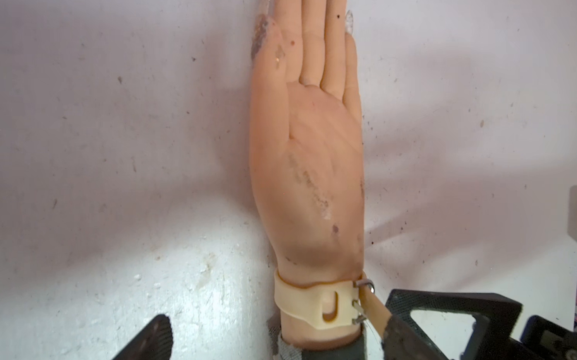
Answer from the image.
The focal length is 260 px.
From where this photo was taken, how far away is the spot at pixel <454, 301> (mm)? 167 mm
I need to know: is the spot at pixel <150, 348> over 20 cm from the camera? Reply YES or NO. NO
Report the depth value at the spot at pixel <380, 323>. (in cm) 12 cm
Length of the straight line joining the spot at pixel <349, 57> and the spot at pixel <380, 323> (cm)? 14 cm
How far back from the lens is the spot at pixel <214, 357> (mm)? 147 mm
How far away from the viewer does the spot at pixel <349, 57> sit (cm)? 16 cm
